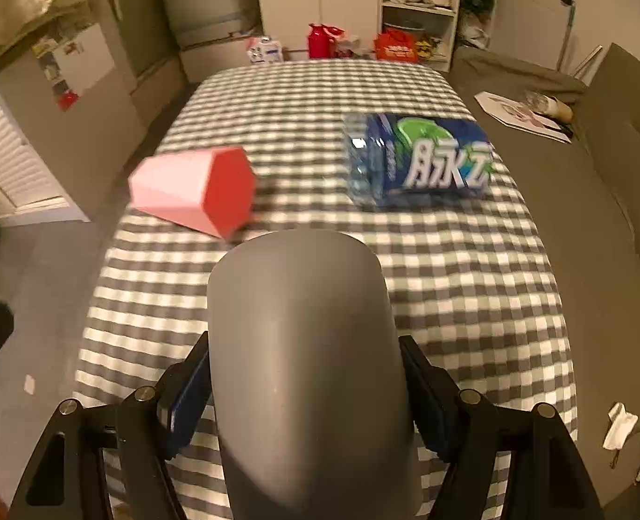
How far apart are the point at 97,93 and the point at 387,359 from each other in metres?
1.453

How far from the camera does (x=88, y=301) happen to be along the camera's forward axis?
0.747m

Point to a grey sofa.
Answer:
(612,181)

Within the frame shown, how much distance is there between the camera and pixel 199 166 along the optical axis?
0.173 meters

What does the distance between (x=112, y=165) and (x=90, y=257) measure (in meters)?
0.477

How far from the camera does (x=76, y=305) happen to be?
0.739 meters

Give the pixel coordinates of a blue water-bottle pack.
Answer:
(421,158)

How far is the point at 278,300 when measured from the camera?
80 millimetres

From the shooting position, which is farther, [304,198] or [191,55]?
[191,55]

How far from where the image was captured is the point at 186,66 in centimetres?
142.8

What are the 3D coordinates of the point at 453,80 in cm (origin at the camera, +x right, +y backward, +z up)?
(47.0, -78.4, 62.1)

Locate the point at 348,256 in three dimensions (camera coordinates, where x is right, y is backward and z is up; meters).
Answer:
(0.009, -0.092, 0.001)

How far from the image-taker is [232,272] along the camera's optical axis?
3.54 inches

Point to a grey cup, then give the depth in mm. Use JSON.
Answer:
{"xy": [309, 382], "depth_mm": 70}

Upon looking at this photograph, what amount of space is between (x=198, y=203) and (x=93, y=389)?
16.8 centimetres

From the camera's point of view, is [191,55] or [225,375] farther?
[191,55]

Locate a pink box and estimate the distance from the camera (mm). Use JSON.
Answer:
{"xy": [197, 191], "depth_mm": 171}

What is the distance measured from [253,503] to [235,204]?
7.45 inches

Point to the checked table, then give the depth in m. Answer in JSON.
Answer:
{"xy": [472, 298], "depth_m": 0.182}

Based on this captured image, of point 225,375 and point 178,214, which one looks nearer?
point 225,375

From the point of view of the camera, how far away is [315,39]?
1.121m

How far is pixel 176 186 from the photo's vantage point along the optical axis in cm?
17.9
